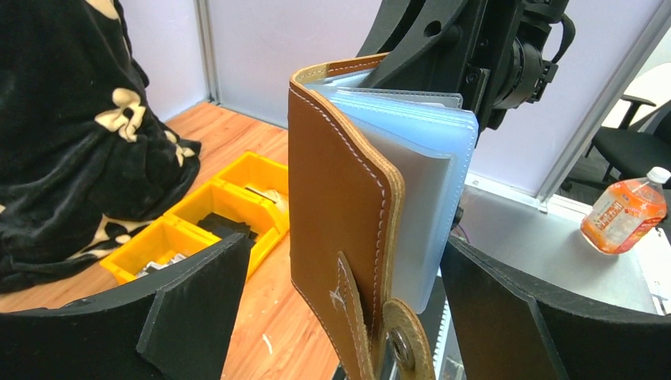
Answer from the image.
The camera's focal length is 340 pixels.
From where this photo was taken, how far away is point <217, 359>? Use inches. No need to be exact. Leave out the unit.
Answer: 4
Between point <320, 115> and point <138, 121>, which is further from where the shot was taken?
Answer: point <138, 121>
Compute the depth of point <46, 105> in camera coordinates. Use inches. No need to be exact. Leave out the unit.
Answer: 19
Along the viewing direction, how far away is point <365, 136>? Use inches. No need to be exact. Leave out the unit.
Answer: 4
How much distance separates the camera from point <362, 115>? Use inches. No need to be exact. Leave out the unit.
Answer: 4
